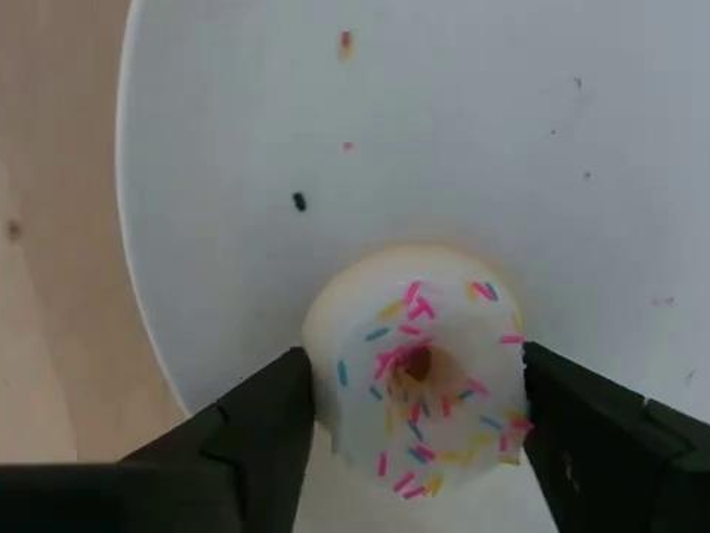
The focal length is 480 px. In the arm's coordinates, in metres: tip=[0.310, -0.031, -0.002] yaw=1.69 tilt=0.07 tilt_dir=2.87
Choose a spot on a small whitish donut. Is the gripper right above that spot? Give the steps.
Small whitish donut: pixel (417, 370)
Spot straight below the gripper: (408, 354)
Error right in the image ≈ -0.001 m
Error up in the image ≈ 0.004 m
Image right, in the arm's axes = (cos(yaw), sin(yaw)) = (cos(1.69), sin(1.69)) = (-0.119, 0.993)
Image up, in the arm's axes = (-sin(yaw), cos(yaw)) = (-0.993, -0.119)
Move = error right × image right + error up × image up = -0.001 × (-0.119, 0.993) + 0.004 × (-0.993, -0.119) = (-0.004, -0.001) m
Goal = tip + move = (0.310, -0.031) + (-0.004, -0.001) = (0.306, -0.032) m
Length of the move = √((-0.004)² + (-0.001)²) = 0.004 m
Lined up (within 0.02 m)? 0.004 < 0.02, so yes
